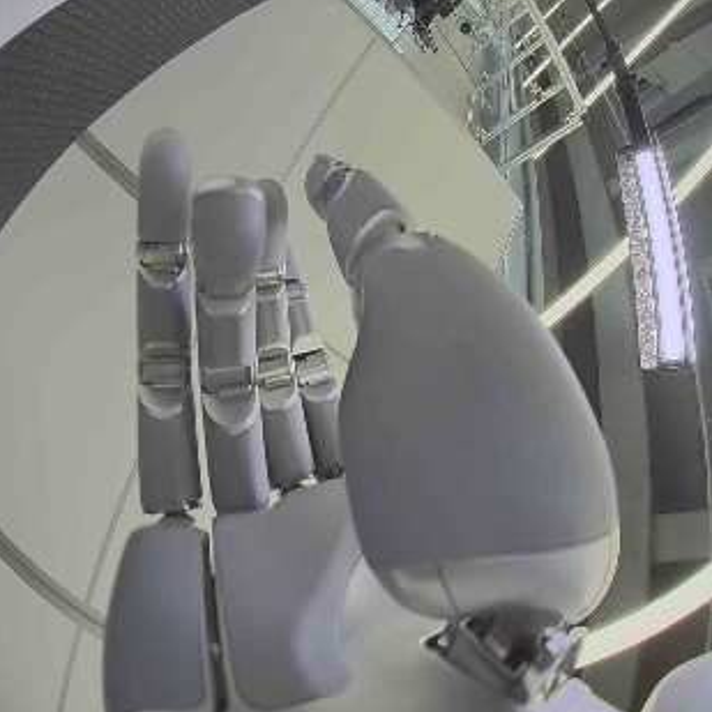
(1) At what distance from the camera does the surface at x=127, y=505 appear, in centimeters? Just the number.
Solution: 84.3
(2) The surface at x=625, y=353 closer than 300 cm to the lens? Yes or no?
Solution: Yes
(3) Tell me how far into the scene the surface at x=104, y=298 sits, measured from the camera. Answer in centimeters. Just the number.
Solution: 78.4
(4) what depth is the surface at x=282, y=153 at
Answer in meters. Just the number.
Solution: 0.957
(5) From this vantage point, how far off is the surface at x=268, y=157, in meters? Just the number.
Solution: 0.944
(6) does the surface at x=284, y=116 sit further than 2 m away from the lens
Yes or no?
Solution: No
